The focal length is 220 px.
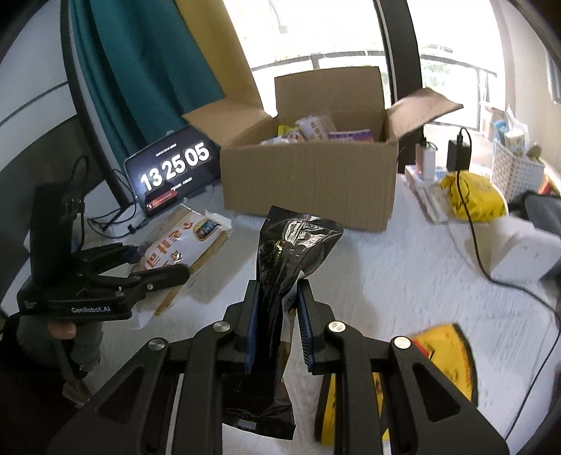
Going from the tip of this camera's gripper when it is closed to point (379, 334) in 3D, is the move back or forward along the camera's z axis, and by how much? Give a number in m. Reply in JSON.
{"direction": "forward", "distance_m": 0.053}

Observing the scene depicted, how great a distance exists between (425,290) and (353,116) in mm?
378

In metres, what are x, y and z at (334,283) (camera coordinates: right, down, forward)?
(0.066, 0.064, 0.244)

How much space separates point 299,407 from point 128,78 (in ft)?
2.271

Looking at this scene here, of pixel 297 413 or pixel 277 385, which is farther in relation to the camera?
pixel 297 413

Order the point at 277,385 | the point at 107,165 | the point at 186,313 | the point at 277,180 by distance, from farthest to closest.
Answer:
1. the point at 107,165
2. the point at 277,180
3. the point at 186,313
4. the point at 277,385

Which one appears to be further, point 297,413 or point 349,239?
point 349,239

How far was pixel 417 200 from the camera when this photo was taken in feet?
1.032

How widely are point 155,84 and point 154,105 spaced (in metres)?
0.056

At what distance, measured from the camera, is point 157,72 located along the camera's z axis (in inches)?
13.91

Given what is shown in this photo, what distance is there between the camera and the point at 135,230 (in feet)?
1.454

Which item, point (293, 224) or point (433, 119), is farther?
point (433, 119)

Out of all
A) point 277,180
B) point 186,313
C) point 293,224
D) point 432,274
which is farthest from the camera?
point 277,180

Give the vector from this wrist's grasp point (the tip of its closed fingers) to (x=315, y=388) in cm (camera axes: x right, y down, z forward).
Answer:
(3.3, 10.9, 2.8)

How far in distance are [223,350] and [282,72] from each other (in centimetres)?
191.9

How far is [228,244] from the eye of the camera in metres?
0.338

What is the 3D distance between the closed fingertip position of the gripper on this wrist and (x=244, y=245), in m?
0.206

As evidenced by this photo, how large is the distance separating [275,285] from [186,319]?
0.209 meters

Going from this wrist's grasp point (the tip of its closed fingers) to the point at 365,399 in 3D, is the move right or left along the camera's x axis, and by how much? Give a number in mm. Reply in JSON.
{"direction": "right", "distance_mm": 21}

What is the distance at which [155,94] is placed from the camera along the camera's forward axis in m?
0.390

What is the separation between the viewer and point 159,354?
55 millimetres

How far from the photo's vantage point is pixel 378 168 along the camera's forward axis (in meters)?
0.235

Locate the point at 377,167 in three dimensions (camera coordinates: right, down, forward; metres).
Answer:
(0.121, -0.074, 0.235)

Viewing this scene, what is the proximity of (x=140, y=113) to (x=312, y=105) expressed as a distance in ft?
1.462

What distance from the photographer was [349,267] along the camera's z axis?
256mm

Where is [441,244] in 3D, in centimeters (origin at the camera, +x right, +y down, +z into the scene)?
(22.5, 2.2, 23.7)

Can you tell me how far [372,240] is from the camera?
0.279 meters
